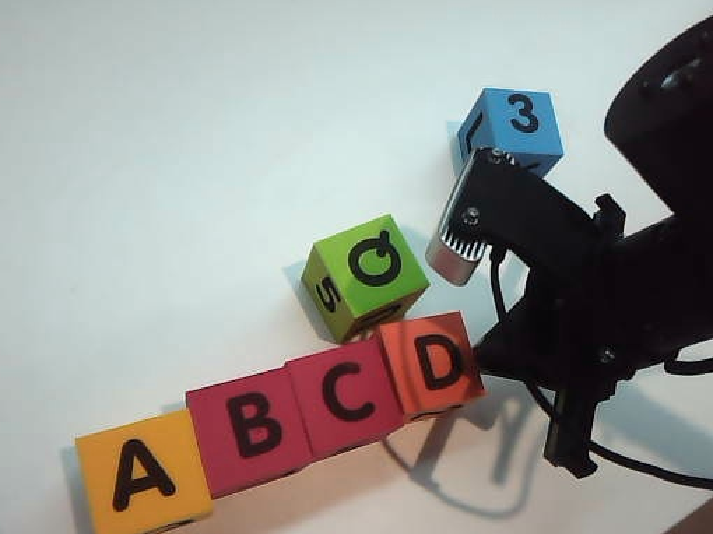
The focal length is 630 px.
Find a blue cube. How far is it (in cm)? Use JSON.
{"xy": [509, 120], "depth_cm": 42.6}
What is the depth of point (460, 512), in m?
0.376
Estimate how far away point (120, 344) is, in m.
0.355
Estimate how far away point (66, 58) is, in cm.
40.6
